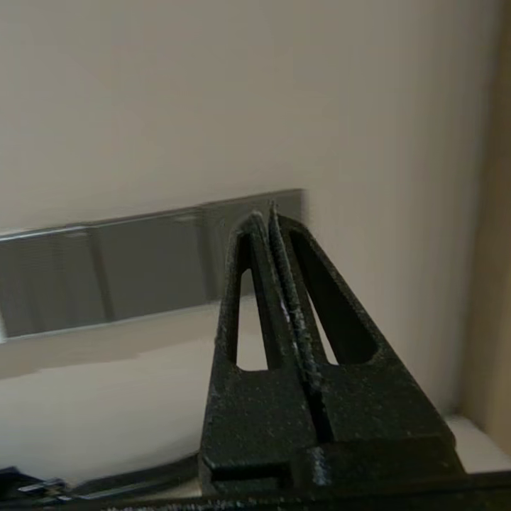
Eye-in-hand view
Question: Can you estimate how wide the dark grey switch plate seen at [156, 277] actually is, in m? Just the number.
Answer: 0.077

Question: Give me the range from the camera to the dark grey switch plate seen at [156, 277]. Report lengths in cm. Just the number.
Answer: 36.4

